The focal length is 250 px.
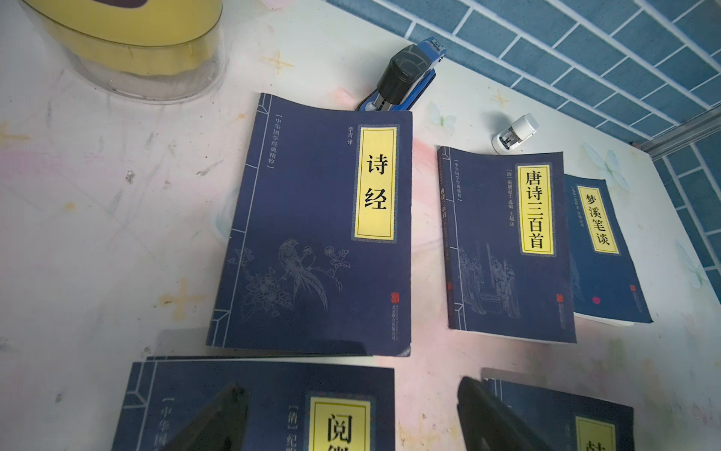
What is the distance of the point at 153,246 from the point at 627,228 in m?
0.597

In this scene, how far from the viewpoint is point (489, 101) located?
352mm

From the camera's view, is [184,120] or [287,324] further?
[184,120]

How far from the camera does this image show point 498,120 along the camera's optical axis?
1.133 ft

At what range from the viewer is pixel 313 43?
261mm

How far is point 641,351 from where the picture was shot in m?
0.306

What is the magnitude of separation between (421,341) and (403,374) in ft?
0.092

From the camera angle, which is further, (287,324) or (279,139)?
(279,139)

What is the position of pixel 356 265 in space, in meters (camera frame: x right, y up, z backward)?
(0.003, -0.017, -0.183)

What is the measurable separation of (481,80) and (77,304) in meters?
0.474

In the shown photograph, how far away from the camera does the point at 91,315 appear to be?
136mm

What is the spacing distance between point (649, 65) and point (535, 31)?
21.4 cm

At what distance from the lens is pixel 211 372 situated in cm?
12.9

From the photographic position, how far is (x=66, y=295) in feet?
0.443

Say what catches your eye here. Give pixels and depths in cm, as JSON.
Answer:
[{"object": "yellow cup", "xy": [128, 47], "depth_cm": 14.2}, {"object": "stapler", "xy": [406, 74], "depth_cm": 20.3}]

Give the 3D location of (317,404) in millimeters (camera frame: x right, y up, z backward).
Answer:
(-18, -76, -125)

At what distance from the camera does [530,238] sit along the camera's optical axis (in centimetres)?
25.2
